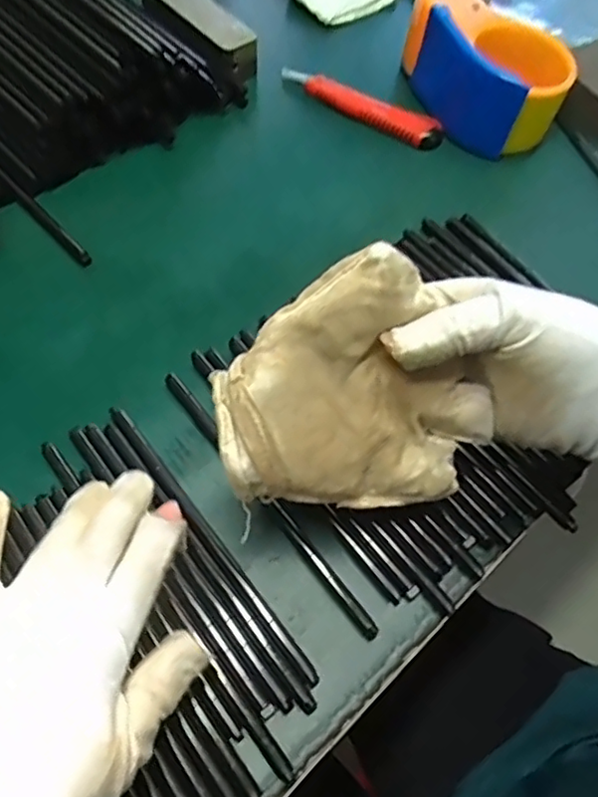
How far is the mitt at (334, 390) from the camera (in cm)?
25.7
